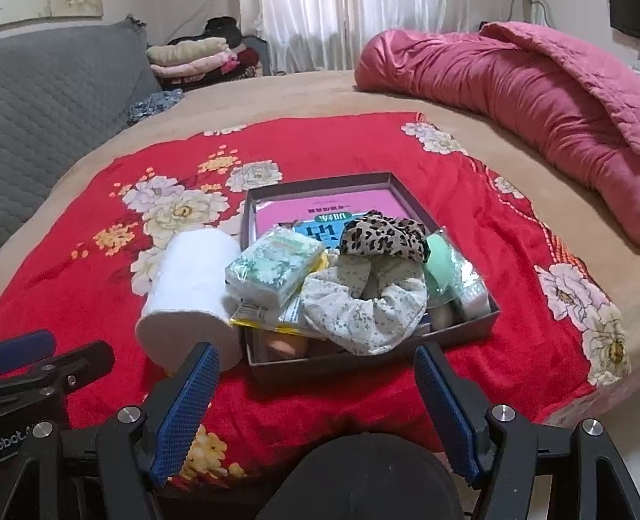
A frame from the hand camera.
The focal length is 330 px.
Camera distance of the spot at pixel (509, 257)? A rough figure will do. approximately 36 cm
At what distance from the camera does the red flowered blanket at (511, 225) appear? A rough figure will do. approximately 41 cm
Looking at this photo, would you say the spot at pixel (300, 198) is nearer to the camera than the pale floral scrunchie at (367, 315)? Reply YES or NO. NO
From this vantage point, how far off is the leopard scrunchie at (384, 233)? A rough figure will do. approximately 24 cm
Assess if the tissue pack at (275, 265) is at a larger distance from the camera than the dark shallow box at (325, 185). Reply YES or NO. NO
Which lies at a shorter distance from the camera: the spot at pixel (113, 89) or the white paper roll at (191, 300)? the white paper roll at (191, 300)
